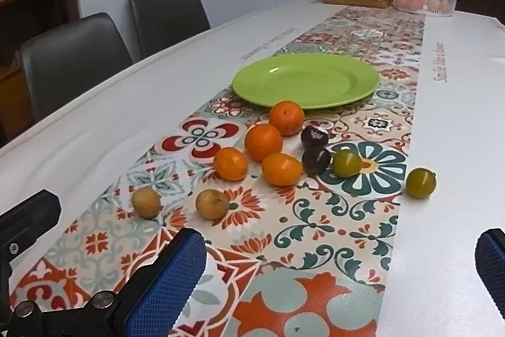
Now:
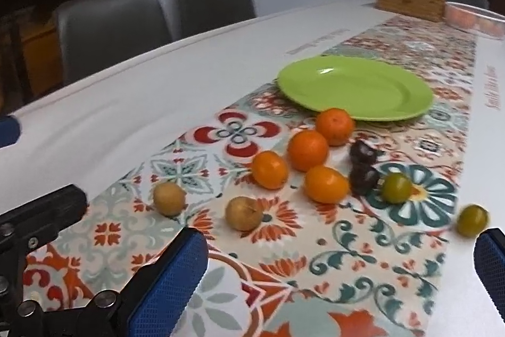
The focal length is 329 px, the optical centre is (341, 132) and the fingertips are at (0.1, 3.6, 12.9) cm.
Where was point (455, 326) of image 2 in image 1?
[412, 277]
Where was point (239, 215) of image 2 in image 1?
[208, 206]
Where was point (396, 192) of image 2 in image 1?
[345, 167]
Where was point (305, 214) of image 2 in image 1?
[267, 198]
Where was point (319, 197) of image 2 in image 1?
[277, 181]
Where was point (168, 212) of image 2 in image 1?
[147, 214]
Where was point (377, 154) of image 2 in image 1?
[328, 137]
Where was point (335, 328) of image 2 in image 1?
[302, 291]
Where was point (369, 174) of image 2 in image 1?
[320, 155]
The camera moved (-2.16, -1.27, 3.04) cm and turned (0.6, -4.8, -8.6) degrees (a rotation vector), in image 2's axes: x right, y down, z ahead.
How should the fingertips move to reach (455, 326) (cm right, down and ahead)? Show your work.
Same point in image 1: (412, 277)
Lens distortion: too large to triangulate
Estimated depth ~ 17.9 cm
Right of the camera ~ 7.5 cm
Down from the camera ~ 12.7 cm
From the fingertips = (right, down, depth) - fingertips = (7.5, 12.7, 17.9) - (0.1, 3.6, 12.9) = (7.4, 9.1, 5.0) cm
Would the fingertips close on that exact spot? no
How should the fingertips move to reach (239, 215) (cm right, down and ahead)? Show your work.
Same point in image 1: (208, 206)
Lens distortion: large, but it mostly cancels out here
With the camera's turn undone = (208, 206) rotated by (-0.6, 4.8, 8.6) degrees = (229, 189)
Shift in y = 189 - 215 = -26 px
Pixels from centre = 189 - 132 = 57 px
Depth = (focal length * move down - pixels from centre * move ahead) / shift = (329 * (-1.27) - 57 * 3.04) / (-26) = (-417.83 - 173.28) / (-26) = -591.11 / (-26) = 22.7 cm
Right of the camera ~ -7.4 cm
Down from the camera ~ 6.1 cm
From the fingertips = (right, down, depth) - fingertips = (-7.4, 6.1, 22.7) - (0.1, 3.6, 12.9) = (-7.5, 2.5, 9.8) cm
Would the fingertips close on that exact spot? no
